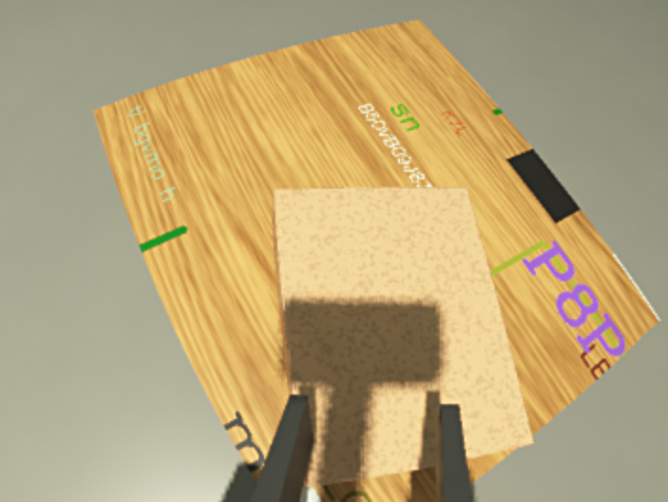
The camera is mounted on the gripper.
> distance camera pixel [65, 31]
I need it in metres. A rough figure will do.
0.28 m.
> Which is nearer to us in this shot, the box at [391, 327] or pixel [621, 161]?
The box at [391, 327].
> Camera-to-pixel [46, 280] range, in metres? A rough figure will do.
0.20 m.
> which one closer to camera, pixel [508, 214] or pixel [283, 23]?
Pixel [508, 214].
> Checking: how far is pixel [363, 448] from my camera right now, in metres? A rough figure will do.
0.16 m.
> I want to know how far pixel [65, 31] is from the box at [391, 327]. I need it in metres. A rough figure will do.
0.28 m.
